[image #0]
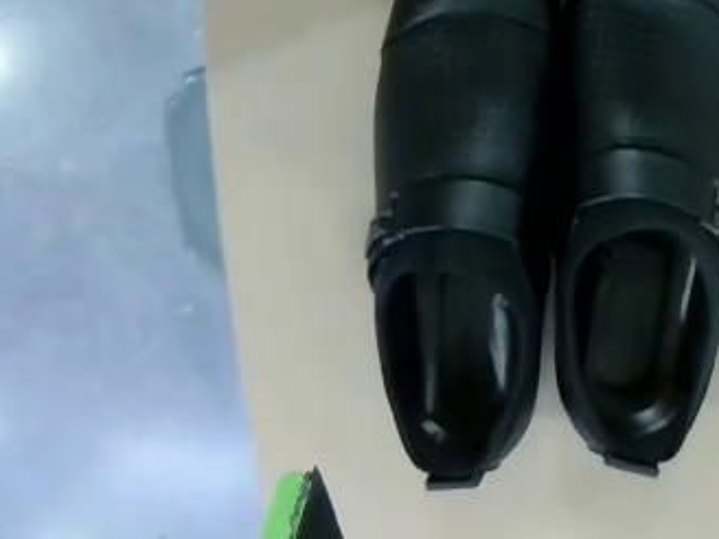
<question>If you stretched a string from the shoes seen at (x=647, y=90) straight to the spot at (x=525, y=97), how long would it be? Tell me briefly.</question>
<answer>Around 5.2 centimeters, point to point.</answer>
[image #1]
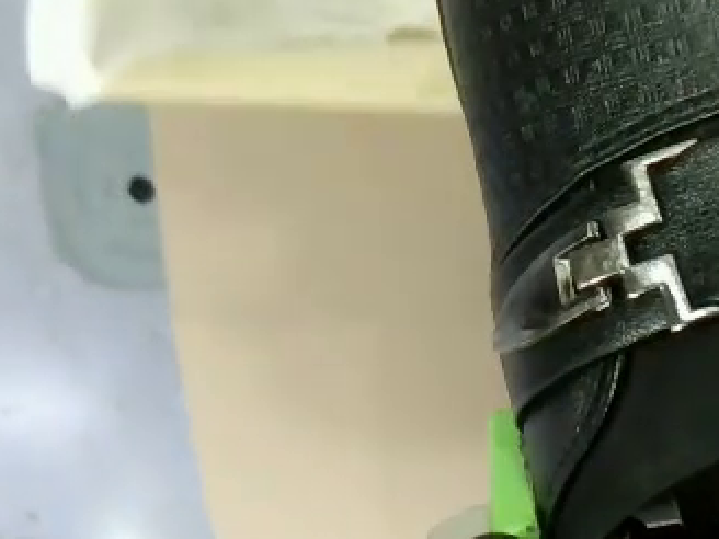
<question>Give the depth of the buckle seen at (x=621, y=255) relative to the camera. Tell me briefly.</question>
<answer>9.2 centimeters, roughly.</answer>
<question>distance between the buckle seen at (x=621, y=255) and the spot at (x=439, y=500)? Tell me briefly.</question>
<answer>Just about 40.4 centimeters.</answer>
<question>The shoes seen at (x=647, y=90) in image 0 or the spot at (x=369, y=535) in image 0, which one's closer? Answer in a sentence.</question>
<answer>The shoes seen at (x=647, y=90) in image 0 is closer.</answer>
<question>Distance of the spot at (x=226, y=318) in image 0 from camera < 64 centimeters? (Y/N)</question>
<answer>N.</answer>
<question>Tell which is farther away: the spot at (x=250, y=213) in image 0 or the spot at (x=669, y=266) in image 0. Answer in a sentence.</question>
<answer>It would be the spot at (x=250, y=213) in image 0.</answer>
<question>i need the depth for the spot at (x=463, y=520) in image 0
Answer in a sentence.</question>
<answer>It's roughly 45.9 centimeters from the lens.</answer>
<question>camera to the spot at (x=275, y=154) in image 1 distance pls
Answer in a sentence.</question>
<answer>I'd say 38.3 centimeters.</answer>
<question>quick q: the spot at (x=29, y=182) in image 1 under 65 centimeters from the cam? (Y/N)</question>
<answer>N.</answer>
